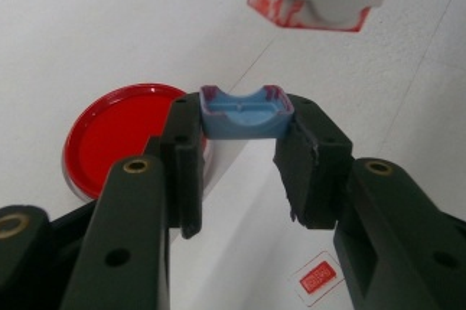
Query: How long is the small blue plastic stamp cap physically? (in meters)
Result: 0.023 meters
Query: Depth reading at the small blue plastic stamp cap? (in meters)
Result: 0.083 meters
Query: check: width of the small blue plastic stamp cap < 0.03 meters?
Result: yes
